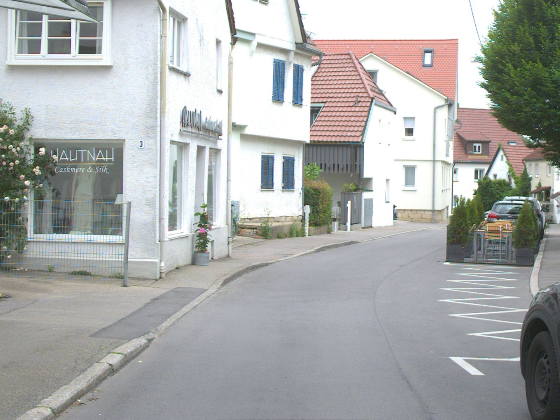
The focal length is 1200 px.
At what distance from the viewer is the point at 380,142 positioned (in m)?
53.7

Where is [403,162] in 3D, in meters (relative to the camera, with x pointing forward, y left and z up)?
(59.65, -6.13, 2.36)

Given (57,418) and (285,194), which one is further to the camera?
(285,194)

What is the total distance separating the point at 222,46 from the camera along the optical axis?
24797mm

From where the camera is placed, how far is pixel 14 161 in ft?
65.2

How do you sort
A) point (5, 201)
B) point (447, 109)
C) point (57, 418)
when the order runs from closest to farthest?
1. point (57, 418)
2. point (5, 201)
3. point (447, 109)

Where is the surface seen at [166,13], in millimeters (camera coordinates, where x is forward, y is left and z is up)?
(19840, 1878, 3225)

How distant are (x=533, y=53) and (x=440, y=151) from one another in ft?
121

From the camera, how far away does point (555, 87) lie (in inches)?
1341

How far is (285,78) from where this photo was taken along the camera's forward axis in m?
37.4

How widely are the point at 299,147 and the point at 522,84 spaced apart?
8.03 m

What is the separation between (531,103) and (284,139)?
8074 mm

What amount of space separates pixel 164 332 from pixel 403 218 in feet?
153

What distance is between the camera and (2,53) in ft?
66.4

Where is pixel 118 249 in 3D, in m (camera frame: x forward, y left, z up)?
(20.07, 2.71, -0.66)

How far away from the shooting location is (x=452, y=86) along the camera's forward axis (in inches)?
3052

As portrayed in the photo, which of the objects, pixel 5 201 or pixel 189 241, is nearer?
pixel 5 201

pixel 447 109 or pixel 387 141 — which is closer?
pixel 387 141

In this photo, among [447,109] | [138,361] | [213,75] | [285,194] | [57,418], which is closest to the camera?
[57,418]

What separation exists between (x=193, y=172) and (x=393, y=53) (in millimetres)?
58838

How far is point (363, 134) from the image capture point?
53.0 metres

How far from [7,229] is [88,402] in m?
11.6

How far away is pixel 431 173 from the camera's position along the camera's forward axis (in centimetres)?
7247
